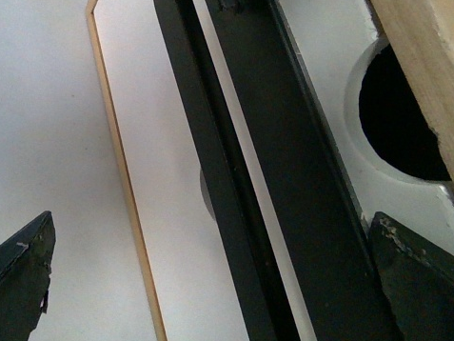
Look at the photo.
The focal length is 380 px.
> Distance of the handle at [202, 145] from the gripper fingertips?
Approx. 2.4 cm.
